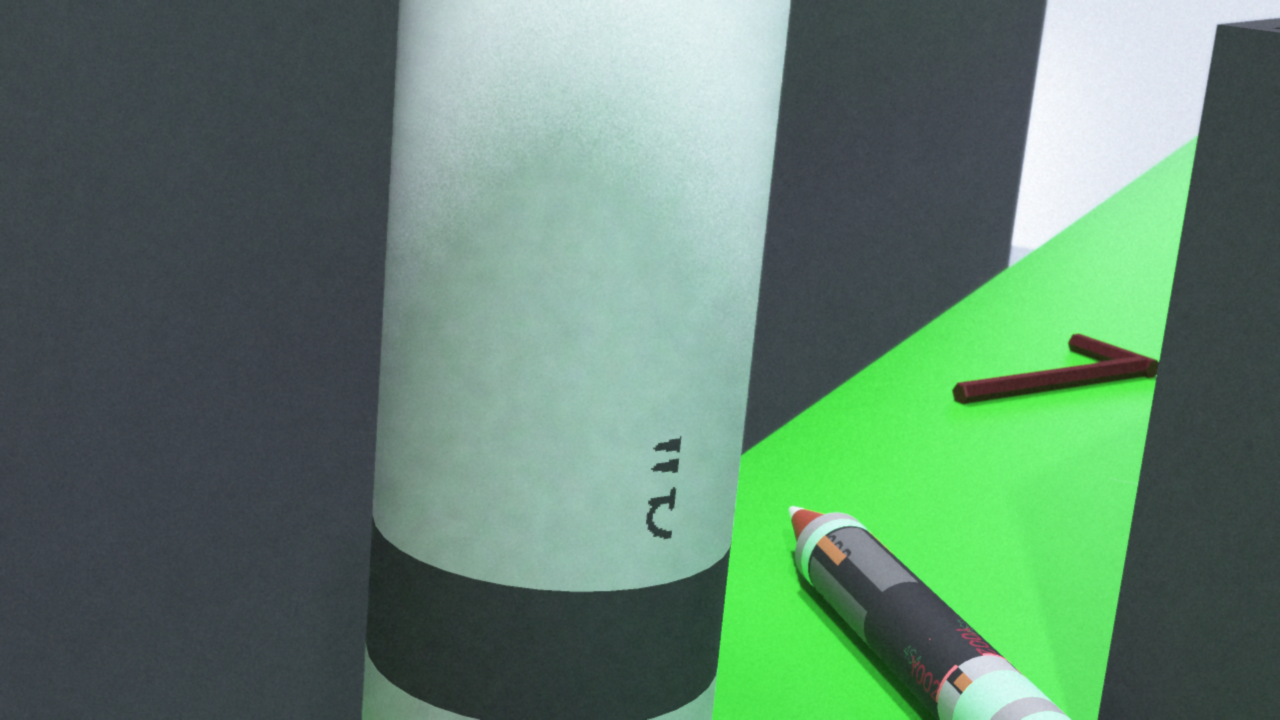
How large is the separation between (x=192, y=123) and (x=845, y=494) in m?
0.176

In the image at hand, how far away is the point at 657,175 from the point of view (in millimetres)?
237

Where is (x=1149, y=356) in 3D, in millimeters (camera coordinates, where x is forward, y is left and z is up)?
(562, -154, 1)

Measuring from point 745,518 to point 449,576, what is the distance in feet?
0.499

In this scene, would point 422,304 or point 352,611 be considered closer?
point 422,304

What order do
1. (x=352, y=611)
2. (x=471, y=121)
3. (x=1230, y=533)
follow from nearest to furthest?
(x=471, y=121) < (x=1230, y=533) < (x=352, y=611)

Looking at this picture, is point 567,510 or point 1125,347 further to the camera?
point 1125,347

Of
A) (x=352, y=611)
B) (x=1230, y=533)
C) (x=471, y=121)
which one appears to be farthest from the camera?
(x=352, y=611)

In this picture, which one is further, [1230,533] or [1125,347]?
[1125,347]

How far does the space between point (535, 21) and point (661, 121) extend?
0.020 meters

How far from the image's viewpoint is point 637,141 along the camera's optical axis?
234 mm

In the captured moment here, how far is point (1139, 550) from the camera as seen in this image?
0.930ft

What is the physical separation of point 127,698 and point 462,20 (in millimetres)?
280

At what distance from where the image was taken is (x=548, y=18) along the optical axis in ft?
0.754

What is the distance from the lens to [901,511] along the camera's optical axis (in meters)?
0.410

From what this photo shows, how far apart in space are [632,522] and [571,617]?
15mm

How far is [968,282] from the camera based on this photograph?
119.8 centimetres

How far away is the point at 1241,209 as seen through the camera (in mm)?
266

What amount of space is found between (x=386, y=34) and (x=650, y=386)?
290mm

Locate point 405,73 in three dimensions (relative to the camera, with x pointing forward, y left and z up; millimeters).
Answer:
(247, 31, 38)

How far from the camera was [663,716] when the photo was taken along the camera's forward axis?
263 mm

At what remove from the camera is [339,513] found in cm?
53.7

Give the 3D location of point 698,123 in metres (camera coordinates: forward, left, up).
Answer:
(0.237, -0.007, 0.030)
